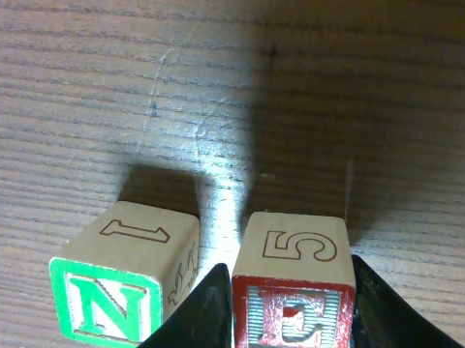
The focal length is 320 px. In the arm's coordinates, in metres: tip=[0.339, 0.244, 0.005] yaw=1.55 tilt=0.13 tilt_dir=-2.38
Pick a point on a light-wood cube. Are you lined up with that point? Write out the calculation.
Light-wood cube: at (293, 279)
Spot straight below the gripper: (279, 287)
Offset right in the image ≈ 0.005 m
Offset up in the image ≈ 0.015 m
Image right, in the arm's axes = (cos(yaw), sin(yaw)) = (cos(1.55), sin(1.55)) = (0.021, 1.000)
Image up, in the arm's axes = (-sin(yaw), cos(yaw)) = (-1.000, 0.021)
Move = offset right × image right + offset up × image up = 0.005 × (0.021, 1.000) + 0.015 × (-1.000, 0.021) = (-0.015, 0.005) m
Goal = tip + move = (0.339, 0.244) + (-0.015, 0.005) = (0.324, 0.249) m
Length of the move = √((-0.015)² + 0.005²) = 0.016 m
Lined up (within 0.02 m)? 0.016 < 0.02, so yes
